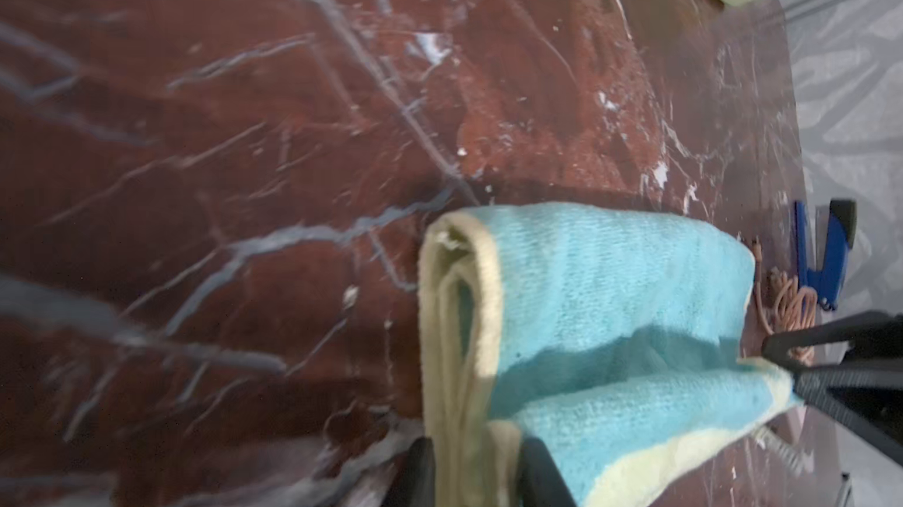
gap fingertips the RAB towel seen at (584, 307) (mm) ... 65
